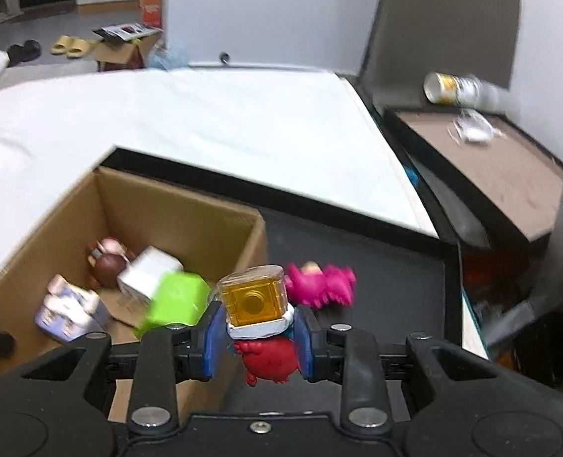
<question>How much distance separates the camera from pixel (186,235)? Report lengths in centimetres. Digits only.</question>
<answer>29.6</answer>
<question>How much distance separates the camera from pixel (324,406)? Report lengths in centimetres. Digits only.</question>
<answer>27.1</answer>
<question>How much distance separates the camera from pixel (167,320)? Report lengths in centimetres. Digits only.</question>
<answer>23.5</answer>
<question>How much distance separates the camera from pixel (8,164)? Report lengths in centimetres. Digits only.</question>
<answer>40.5</answer>
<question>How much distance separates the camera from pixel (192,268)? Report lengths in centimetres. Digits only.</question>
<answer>31.7</answer>
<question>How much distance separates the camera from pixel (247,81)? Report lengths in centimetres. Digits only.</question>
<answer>61.4</answer>
